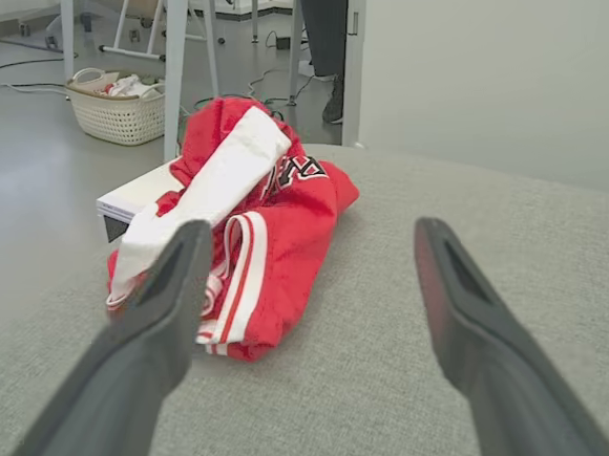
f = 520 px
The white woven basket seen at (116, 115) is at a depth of 1.4 m.
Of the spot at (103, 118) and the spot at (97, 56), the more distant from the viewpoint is the spot at (97, 56).
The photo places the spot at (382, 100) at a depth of 0.8 m.
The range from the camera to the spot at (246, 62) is 2.2 m.
